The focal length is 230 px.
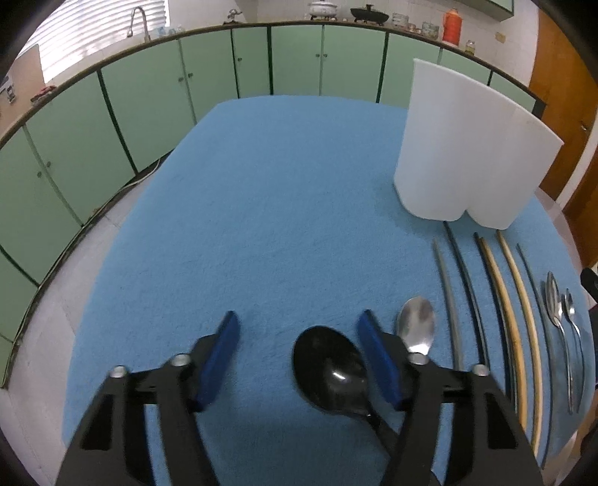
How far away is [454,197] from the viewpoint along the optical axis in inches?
5.36

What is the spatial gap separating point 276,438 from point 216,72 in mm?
1685

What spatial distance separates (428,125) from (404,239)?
3.23 inches

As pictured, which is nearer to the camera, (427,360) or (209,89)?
(427,360)

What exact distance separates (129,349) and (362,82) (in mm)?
1827

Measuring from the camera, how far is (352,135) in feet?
0.780

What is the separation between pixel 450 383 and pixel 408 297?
0.072 meters

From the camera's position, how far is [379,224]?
6.20 inches

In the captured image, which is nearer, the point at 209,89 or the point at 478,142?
the point at 478,142

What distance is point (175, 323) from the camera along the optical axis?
114 millimetres

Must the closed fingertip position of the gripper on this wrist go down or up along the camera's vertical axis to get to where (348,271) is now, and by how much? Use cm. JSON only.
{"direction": "up", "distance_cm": 2.5}

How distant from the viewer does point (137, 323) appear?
11.2 cm

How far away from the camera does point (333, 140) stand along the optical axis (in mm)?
228

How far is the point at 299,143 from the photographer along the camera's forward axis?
222mm

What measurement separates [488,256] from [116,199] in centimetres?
145.8

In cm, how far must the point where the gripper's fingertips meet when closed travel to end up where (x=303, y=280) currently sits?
2.0

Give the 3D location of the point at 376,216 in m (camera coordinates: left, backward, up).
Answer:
(-0.057, -0.162, 0.028)

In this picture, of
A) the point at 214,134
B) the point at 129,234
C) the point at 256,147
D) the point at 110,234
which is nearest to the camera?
the point at 129,234

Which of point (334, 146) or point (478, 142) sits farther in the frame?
point (334, 146)

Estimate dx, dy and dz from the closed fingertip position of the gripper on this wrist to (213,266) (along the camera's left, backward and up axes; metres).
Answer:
(0.053, -0.006, 0.027)

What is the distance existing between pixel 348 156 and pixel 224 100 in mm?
1550

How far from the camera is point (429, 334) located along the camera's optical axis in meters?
0.102

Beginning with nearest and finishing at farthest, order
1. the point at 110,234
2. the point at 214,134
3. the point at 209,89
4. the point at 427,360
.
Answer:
the point at 427,360 → the point at 214,134 → the point at 110,234 → the point at 209,89

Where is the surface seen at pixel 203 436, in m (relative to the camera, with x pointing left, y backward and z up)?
(0.047, -0.080, -0.091)

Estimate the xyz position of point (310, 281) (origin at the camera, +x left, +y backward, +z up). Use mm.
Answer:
(-7, -132, -15)

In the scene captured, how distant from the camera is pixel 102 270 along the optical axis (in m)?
0.133

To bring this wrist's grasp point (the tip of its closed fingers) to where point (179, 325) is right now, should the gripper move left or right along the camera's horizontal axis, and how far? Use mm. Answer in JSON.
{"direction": "left", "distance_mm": 68}
